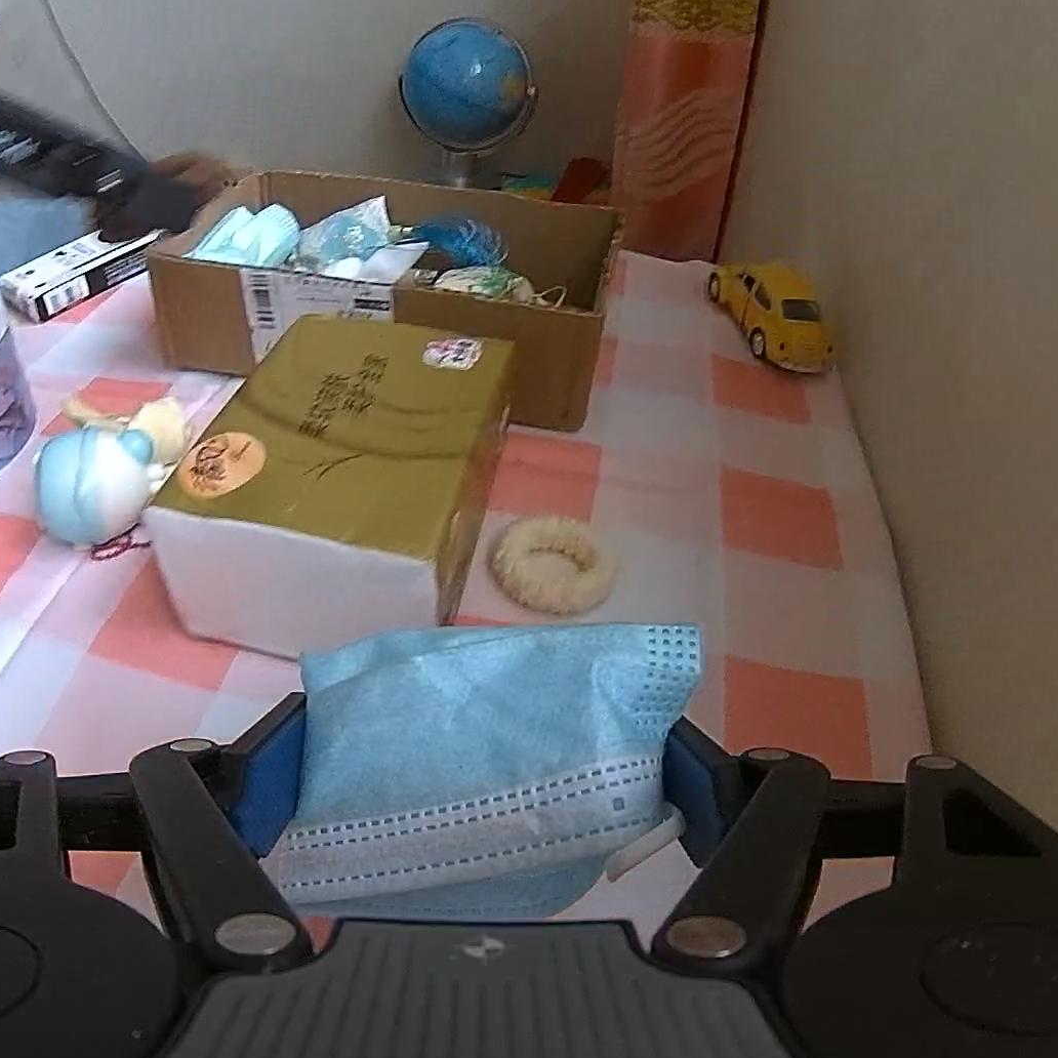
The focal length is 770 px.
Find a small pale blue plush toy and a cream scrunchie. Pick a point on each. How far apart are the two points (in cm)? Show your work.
Small pale blue plush toy: at (95, 486), depth ≈ 26.2 cm
Cream scrunchie: at (552, 565), depth ≈ 29.2 cm
Gap in the image plane ≈ 17.5 cm
Depth gap = 29.2 - 26.2 = 3.0 cm
Total distance = √(gap in the image plane² + depth gap²) = √(17.5² + 3.0²) = 17.8 cm
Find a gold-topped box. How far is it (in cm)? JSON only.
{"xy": [347, 460], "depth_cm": 23.7}
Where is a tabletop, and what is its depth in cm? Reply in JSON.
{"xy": [777, 512], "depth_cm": 32.2}
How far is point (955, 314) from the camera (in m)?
0.28
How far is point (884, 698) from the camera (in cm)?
24.9
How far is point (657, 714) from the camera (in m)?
0.12
